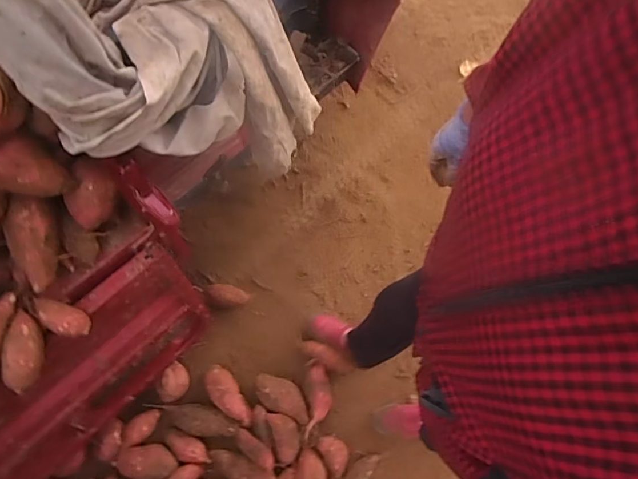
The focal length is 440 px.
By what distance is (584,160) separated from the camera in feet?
0.718

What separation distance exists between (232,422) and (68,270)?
642 millimetres

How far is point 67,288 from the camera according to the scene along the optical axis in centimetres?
81.2

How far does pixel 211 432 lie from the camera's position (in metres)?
1.189

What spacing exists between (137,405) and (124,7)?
1011 mm

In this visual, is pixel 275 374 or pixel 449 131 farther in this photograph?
pixel 275 374

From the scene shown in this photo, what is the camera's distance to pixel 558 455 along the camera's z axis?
0.219 meters

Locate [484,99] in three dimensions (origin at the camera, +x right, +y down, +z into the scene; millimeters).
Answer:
(118, -100, 326)

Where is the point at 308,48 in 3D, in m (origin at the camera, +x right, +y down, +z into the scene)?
(-0.038, -0.622, 1.452)

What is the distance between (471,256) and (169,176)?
3.340ft

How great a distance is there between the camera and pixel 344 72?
56.53 inches

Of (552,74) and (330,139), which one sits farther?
(330,139)

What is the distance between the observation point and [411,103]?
1788 mm

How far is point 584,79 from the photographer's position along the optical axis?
22.1cm

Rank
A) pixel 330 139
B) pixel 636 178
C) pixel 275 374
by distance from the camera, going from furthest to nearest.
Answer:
pixel 330 139
pixel 275 374
pixel 636 178

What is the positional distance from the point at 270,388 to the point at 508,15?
1.849m

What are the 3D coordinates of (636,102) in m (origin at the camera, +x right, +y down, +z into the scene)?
(0.137, -0.059, 0.201)

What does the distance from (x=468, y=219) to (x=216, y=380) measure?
3.658 ft

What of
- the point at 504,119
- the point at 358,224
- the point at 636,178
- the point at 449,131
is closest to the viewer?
the point at 636,178

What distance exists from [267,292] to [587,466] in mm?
1252

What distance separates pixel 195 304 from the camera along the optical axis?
1073 mm

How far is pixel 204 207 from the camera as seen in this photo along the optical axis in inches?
62.59
